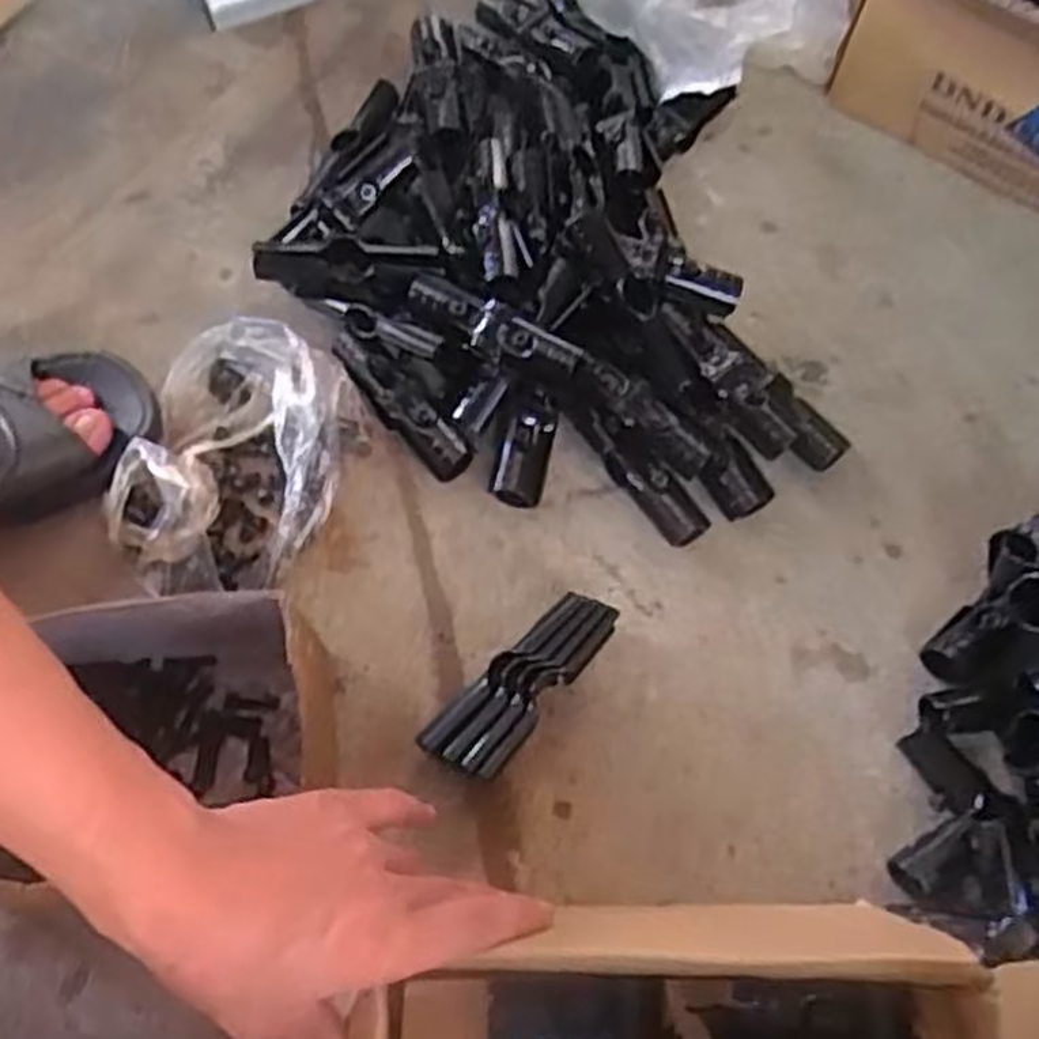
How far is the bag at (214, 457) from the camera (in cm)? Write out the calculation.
Opposite edges: (296, 332), (152, 595)
Physical span ≈ 19.4 cm
Span in pixels = √((296 - 152)² + (595 - 332)²) = 300 px
Focal length ≈ 1020 px
Depth = focal length × physical span / span in pixels = 1020 × 19.4 / 300 = 66.0 cm
